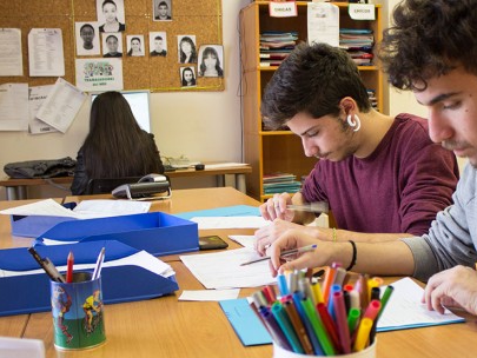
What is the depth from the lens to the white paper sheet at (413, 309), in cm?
118.3
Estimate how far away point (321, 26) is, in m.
4.184
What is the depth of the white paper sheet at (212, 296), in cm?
131.4
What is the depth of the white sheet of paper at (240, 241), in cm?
181.6
